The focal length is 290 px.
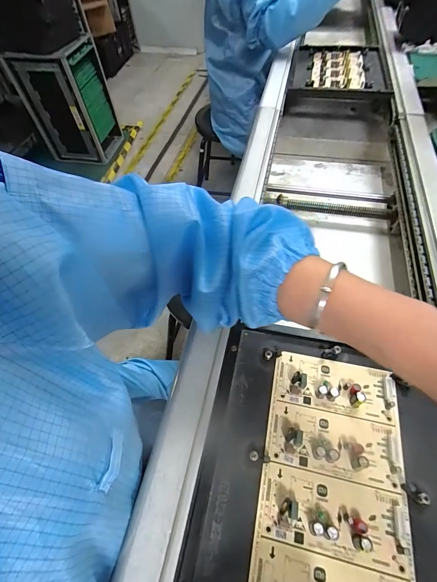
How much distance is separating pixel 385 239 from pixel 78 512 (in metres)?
0.601

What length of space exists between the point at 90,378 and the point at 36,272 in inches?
3.23

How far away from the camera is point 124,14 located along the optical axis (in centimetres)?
208.2

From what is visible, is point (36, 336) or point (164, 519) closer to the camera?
point (36, 336)

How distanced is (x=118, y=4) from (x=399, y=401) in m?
2.858

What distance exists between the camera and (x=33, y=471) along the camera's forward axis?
0.153 meters

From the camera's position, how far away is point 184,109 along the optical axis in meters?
2.197

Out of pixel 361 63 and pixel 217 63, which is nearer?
pixel 361 63

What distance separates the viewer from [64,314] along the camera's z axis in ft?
0.515

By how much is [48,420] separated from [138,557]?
16.1cm

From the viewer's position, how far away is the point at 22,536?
14.7 centimetres

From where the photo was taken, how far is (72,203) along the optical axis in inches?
7.70

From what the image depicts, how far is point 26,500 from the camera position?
0.488 feet

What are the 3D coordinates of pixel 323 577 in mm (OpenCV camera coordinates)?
(83, 227, 230)

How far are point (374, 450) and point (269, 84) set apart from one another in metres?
0.847

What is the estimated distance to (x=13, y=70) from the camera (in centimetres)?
134.5

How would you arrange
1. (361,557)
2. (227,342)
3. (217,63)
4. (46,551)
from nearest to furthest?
1. (46,551)
2. (361,557)
3. (227,342)
4. (217,63)

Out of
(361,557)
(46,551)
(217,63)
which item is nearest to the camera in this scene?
(46,551)

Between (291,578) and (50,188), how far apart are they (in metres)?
0.342

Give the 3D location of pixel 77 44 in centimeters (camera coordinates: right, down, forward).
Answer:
(-64.6, -112.5, 132.6)

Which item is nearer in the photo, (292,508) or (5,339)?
(5,339)

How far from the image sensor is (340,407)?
0.981 feet

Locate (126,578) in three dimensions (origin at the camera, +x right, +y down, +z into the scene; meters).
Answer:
(-0.073, 0.229, 0.231)
